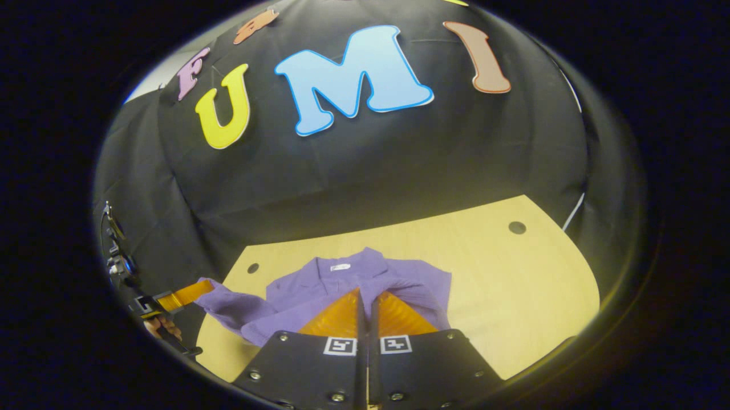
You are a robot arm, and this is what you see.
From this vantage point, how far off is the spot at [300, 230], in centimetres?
58.7
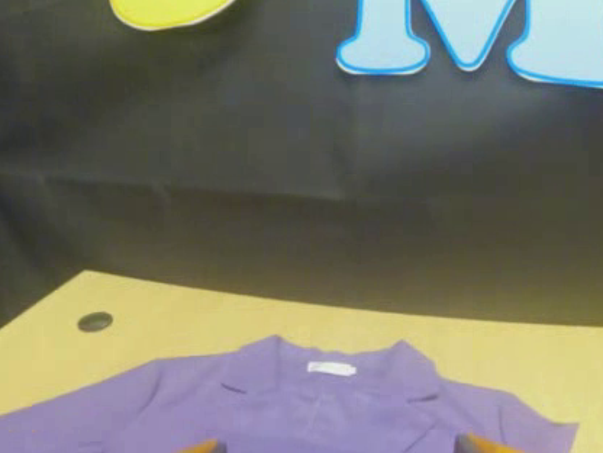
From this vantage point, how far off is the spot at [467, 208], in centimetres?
53.2
